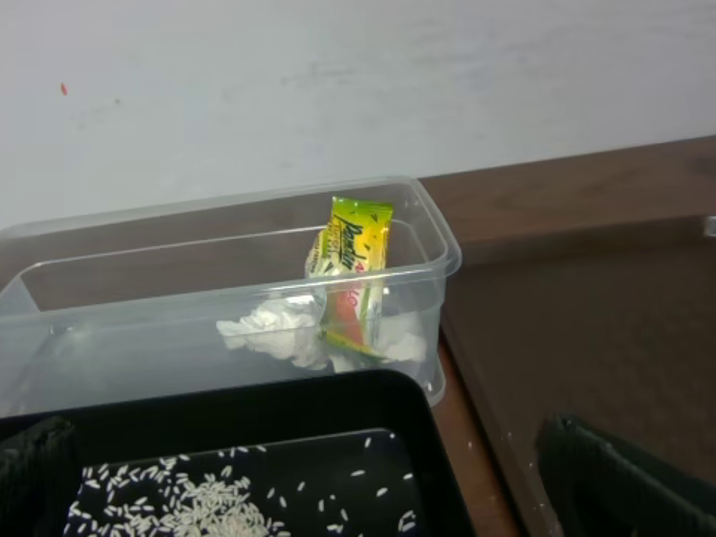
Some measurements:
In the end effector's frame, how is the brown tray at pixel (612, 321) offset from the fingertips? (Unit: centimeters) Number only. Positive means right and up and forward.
22.3, -11.6, 22.7
